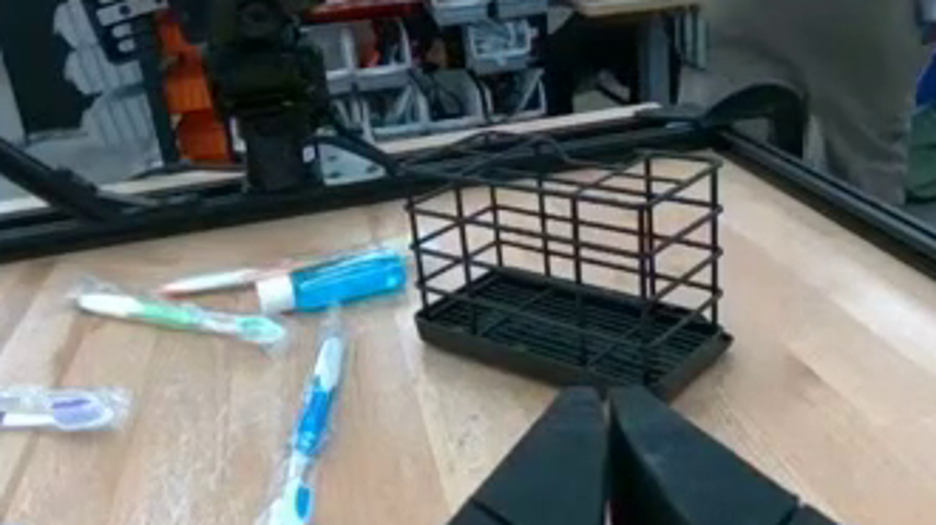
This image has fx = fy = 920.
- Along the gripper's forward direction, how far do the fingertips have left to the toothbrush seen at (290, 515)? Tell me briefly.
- Roughly 8.6 inches.
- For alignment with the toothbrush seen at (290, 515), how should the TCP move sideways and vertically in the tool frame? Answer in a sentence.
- Move 4.0 inches to the left and 6.7 inches down to align with the toothbrush seen at (290, 515).
